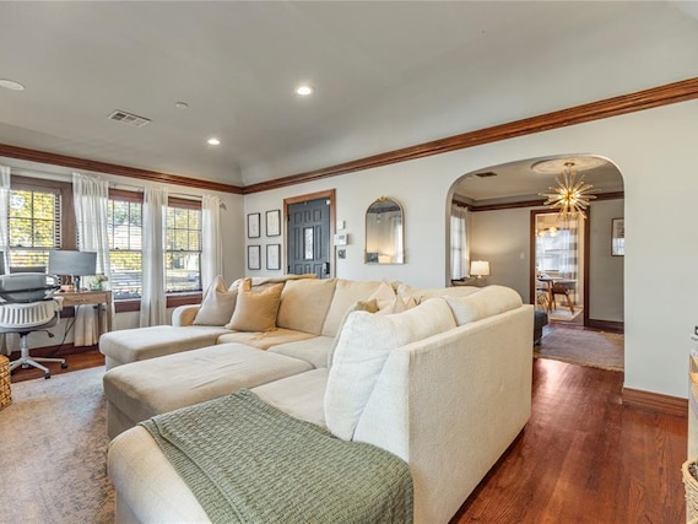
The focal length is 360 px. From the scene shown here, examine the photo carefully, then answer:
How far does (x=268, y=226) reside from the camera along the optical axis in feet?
19.5

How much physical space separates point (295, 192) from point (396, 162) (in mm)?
1849

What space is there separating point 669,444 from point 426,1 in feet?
10.1

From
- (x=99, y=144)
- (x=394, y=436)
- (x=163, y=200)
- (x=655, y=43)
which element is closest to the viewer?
(x=394, y=436)

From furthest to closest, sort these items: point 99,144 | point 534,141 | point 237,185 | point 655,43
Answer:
point 237,185 > point 99,144 > point 534,141 > point 655,43

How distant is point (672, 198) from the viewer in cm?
271

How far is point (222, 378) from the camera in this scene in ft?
6.48

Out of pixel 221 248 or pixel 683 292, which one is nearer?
pixel 683 292

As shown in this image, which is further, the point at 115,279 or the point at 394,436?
the point at 115,279

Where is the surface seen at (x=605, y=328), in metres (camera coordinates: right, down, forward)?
(4.33, 1.12, 6.14)

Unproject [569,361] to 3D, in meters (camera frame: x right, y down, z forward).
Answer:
(2.49, 1.12, 4.10)

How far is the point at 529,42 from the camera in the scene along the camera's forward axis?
8.67 feet

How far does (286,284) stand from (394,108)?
2147mm

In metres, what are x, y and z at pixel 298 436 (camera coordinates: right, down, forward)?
(-0.18, 0.62, 1.25)

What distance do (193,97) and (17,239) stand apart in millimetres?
2769

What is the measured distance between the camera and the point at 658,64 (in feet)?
8.77

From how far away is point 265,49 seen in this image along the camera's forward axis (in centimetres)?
261

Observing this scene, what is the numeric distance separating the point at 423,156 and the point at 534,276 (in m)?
4.22

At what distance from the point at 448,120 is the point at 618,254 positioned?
14.7 ft

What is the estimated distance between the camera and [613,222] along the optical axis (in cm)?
624

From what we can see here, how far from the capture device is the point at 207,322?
341 cm

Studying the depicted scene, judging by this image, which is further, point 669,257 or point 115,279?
point 115,279

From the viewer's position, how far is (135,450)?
116cm
